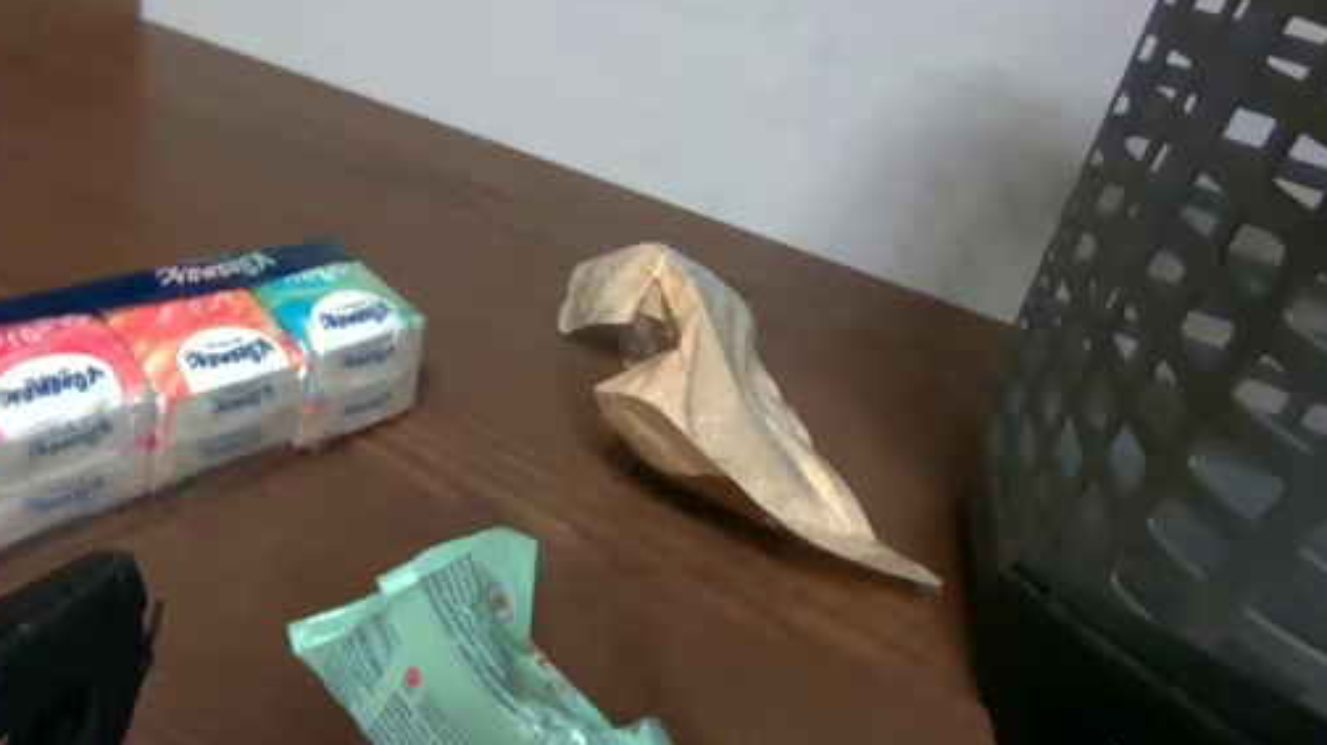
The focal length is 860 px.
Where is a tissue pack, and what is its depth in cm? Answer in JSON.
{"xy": [219, 359], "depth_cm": 29.4}
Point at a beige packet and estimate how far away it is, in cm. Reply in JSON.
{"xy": [699, 411], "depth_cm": 34.3}
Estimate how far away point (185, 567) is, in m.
0.285
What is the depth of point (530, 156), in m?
0.649
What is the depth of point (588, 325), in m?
0.429
